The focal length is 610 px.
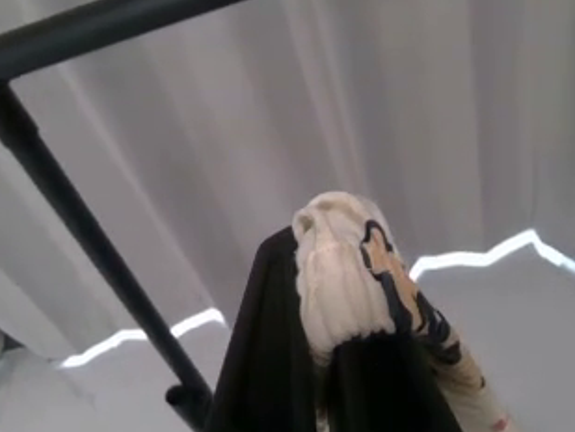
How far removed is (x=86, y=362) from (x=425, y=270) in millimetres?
933

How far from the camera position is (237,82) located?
112.0cm

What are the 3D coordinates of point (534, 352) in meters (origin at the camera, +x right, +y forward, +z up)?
(0.536, 1.314, -0.299)

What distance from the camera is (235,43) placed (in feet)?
3.503

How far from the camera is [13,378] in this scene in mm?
1620

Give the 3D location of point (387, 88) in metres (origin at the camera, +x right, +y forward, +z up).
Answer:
(0.187, 1.163, 0.236)

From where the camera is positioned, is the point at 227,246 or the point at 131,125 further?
the point at 227,246

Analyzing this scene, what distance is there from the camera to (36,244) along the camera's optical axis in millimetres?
1360

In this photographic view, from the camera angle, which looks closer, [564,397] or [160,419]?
[564,397]

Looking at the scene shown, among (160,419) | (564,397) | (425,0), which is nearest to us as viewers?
(425,0)

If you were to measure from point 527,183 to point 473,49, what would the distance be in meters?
0.395

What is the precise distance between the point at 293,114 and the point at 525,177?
55.6 cm

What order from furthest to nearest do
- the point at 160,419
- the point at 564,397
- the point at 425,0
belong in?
1. the point at 160,419
2. the point at 564,397
3. the point at 425,0

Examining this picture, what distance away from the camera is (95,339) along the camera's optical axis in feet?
5.302

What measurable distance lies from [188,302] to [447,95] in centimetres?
81.0

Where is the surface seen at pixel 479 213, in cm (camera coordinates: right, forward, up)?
(43.8, 141.3, 0.3)

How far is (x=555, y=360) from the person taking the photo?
4.237ft

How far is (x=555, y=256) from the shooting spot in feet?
4.798

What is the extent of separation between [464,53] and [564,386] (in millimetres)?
704

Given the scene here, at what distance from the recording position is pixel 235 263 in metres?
1.472

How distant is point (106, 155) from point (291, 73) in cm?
39.3

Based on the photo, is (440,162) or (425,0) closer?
(425,0)

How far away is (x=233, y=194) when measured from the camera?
4.335ft
